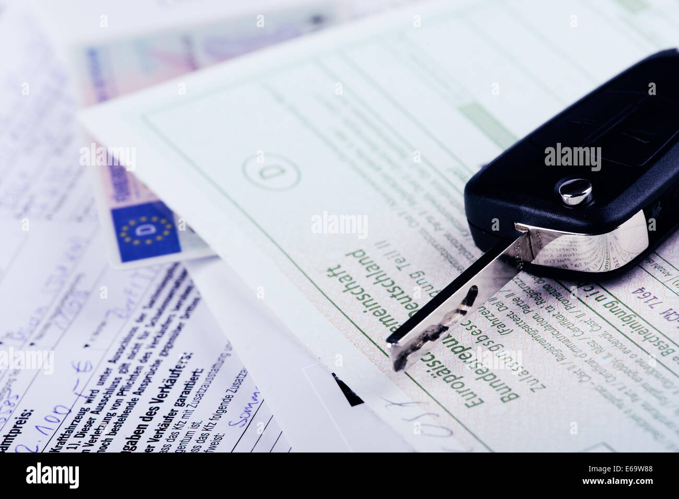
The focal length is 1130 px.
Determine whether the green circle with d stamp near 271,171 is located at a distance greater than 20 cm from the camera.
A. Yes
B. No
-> A. Yes
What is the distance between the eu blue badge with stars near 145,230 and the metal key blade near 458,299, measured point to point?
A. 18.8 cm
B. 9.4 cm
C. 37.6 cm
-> B. 9.4 cm
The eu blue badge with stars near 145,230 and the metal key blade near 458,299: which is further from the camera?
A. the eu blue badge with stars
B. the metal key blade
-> A. the eu blue badge with stars
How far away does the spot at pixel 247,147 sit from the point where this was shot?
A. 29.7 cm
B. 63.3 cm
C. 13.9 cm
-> A. 29.7 cm
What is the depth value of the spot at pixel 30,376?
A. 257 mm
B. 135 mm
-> A. 257 mm
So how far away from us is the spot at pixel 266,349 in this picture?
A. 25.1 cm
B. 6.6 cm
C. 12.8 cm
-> A. 25.1 cm
